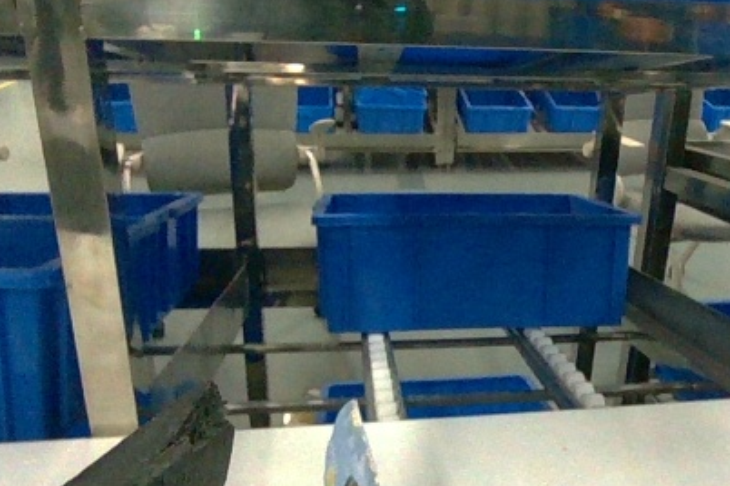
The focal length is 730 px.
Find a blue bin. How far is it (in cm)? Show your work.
Pixel: (409, 260)
Edge pixels: (318, 262), (627, 262)
Apparent span = 627 - 318 = 309 px
Physical span ~ 42.1 cm
Depth = focal length * physical span / apparent span = 730 * 42.1 / 309 = 99.5 cm
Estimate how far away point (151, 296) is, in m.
0.923
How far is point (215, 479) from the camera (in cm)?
9.6
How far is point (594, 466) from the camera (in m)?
0.590
